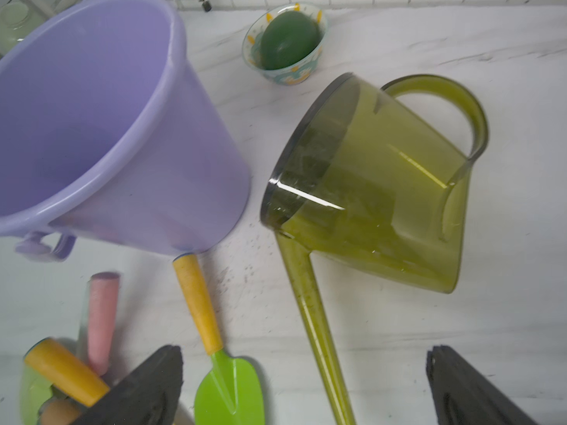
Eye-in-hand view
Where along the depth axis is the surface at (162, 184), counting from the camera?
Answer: Maybe 21.1 cm.
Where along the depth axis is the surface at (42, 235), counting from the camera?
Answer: Maybe 18.1 cm.
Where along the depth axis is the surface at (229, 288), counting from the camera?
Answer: Maybe 30.5 cm.
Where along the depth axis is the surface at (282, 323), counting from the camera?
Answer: Maybe 27.2 cm.
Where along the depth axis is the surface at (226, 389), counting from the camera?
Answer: Maybe 26.4 cm.
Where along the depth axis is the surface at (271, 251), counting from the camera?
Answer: Maybe 30.6 cm.
